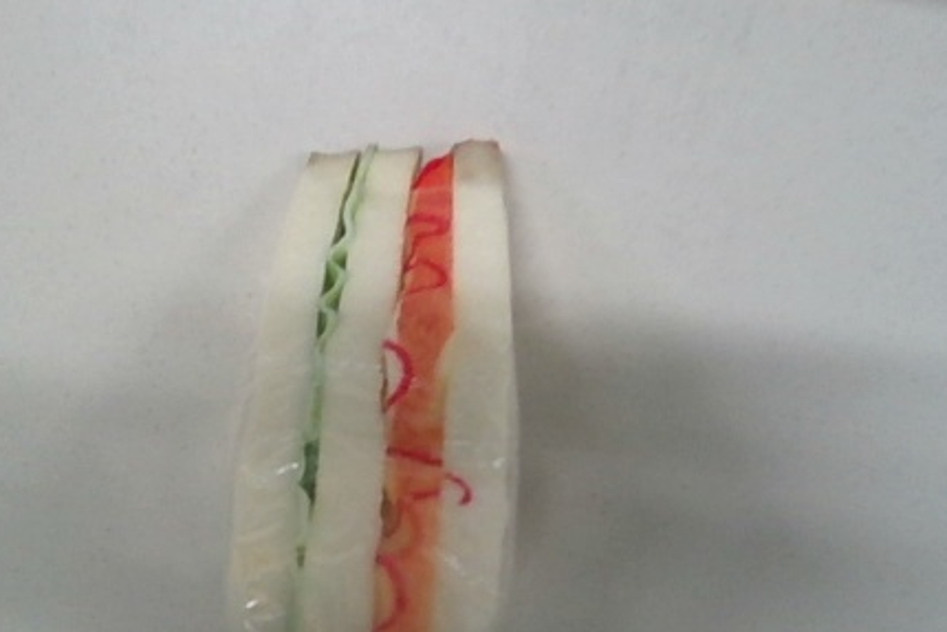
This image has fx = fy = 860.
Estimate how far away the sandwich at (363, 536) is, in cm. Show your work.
Physical size ≈ 4.9 cm
Opposite edges: (231, 526), (510, 548)
Size in pixels = sqrt((510 - 231)^2 + (548 - 526)^2) = 280 px
Distance = focal length * physical size / size in pixels = 860 * 4.9 / 280 = 15.1 cm
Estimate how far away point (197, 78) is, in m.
0.200
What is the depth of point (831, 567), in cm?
22.4
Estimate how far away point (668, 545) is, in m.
0.225
